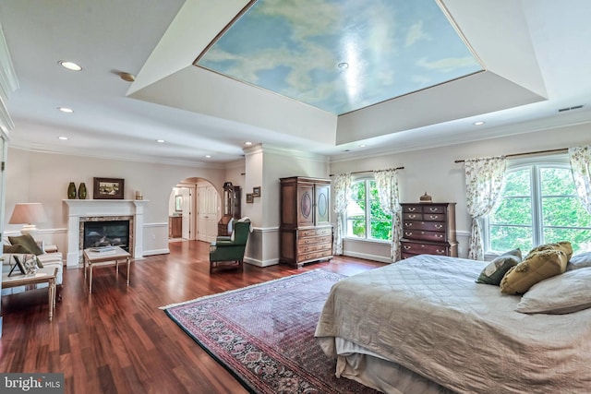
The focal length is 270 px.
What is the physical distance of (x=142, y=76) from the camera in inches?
110

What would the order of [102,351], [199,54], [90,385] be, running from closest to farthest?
[90,385] → [102,351] → [199,54]

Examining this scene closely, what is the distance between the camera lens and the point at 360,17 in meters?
2.53

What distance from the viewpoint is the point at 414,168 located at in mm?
5590

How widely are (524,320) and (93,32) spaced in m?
3.42

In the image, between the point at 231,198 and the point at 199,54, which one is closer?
the point at 199,54

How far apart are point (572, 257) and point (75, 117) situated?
603 cm

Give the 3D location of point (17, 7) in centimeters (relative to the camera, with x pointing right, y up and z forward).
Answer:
(-180, 123, 172)

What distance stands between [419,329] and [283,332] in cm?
154

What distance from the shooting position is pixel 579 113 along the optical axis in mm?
3809

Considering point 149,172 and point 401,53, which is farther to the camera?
point 149,172

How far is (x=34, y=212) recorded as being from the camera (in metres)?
4.73

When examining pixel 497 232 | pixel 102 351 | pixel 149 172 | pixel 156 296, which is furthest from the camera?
pixel 149 172

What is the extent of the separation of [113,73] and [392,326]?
132 inches

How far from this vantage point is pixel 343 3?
2330mm

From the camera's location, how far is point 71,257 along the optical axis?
5824 mm

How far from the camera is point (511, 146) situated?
14.6ft

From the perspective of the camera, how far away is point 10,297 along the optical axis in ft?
12.3

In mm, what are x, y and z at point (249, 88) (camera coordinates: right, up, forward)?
(-670, 1597, 3902)

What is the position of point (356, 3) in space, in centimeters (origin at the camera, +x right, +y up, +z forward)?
(54, 170, 234)

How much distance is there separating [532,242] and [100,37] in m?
6.09

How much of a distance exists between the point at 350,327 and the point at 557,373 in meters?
1.14

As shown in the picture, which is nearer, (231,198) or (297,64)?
(297,64)
